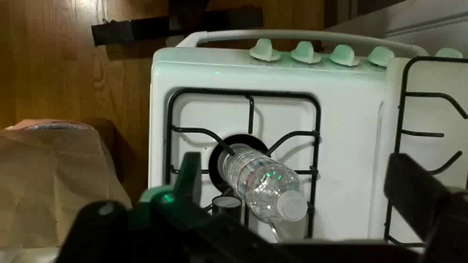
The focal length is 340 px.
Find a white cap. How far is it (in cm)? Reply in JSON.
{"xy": [291, 203], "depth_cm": 33.1}
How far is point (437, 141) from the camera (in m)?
0.531
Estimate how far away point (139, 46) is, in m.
1.360
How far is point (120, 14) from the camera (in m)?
1.337
